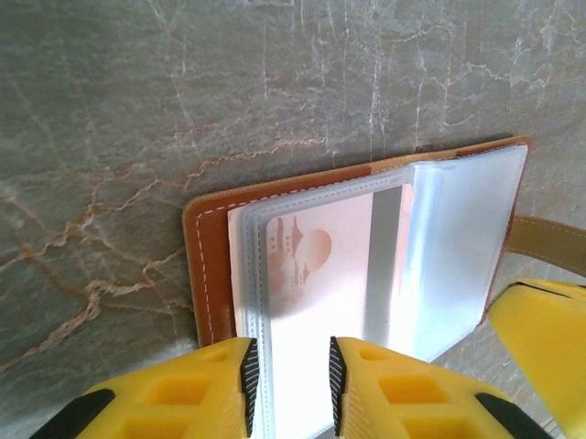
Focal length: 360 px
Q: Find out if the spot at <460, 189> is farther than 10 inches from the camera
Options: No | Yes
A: No
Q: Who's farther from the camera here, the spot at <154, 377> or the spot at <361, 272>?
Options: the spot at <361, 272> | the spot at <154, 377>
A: the spot at <361, 272>
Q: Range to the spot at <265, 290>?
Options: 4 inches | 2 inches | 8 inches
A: 4 inches
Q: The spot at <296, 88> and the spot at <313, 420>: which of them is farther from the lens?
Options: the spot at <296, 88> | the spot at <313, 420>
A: the spot at <313, 420>
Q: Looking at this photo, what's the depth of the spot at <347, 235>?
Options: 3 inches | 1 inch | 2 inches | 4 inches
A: 4 inches
